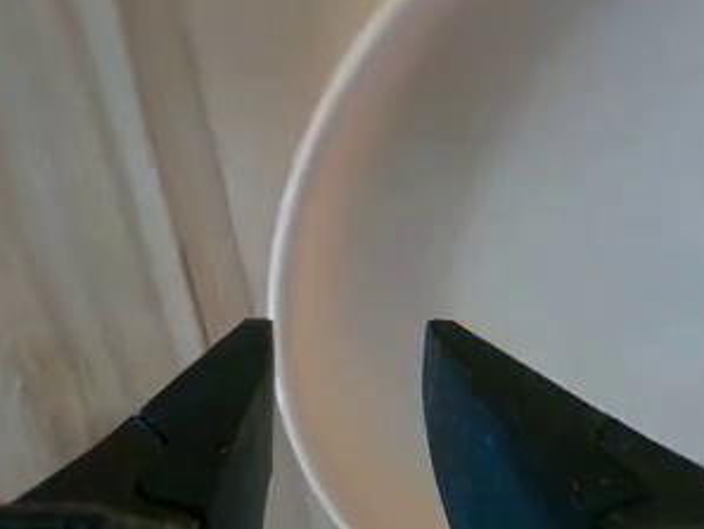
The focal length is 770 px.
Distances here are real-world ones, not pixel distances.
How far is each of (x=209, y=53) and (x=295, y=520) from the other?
0.115 metres

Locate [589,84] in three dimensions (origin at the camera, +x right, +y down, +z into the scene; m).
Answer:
(0.039, -0.030, 0.131)

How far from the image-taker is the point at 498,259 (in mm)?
149

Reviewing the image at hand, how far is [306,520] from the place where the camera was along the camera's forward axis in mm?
188

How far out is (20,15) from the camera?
0.127 meters

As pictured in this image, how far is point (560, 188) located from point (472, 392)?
6.7 cm

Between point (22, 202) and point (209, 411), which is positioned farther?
point (22, 202)

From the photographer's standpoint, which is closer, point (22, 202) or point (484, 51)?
point (484, 51)

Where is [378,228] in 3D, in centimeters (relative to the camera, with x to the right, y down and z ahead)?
(0.4, -0.7, 13.8)

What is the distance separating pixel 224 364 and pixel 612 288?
0.091 meters

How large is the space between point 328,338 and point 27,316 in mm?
67

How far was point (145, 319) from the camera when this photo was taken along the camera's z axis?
0.523ft

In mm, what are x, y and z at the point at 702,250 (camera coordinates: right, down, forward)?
(64, -3, 147)

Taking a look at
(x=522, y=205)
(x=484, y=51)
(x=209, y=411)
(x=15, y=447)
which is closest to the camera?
(x=209, y=411)

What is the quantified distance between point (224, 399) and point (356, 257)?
65mm

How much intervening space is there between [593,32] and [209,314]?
90mm

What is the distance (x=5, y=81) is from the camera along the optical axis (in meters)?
0.133

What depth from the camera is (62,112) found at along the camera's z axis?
0.136m

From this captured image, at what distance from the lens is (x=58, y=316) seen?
160mm

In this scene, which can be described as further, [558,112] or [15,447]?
[15,447]

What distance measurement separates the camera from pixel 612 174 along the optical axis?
139 mm

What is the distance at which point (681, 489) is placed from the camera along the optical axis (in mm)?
65

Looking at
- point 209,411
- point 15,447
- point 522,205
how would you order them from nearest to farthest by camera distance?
point 209,411
point 522,205
point 15,447
